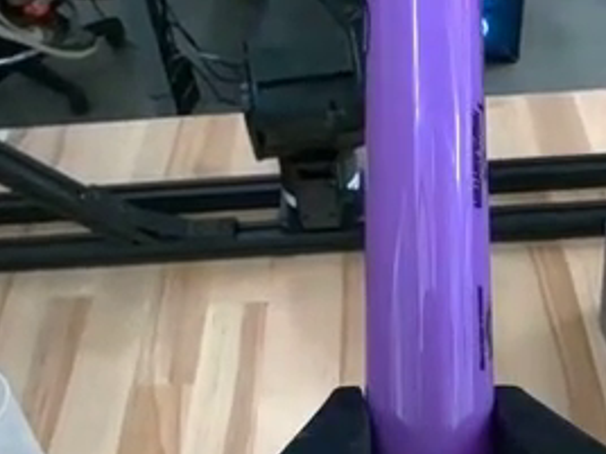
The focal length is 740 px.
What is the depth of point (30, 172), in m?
0.503
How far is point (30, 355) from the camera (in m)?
0.515
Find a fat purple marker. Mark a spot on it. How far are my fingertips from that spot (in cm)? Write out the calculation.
Where the fingertips would meet: at (442, 426), depth ≈ 10.9 cm
Fat purple marker: at (428, 220), depth ≈ 9.8 cm
Ahead = object depth - fingertip depth = 9.8 - 10.9 = -1.1 cm
Right of the fingertips ≈ -0.3 cm
Down from the fingertips ≈ -2.9 cm
Total distance = √(ahead² + right² + down²) = √((-1.1)² + (-0.3)² + (-2.9)²) = 3.1 cm
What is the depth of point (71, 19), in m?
2.133
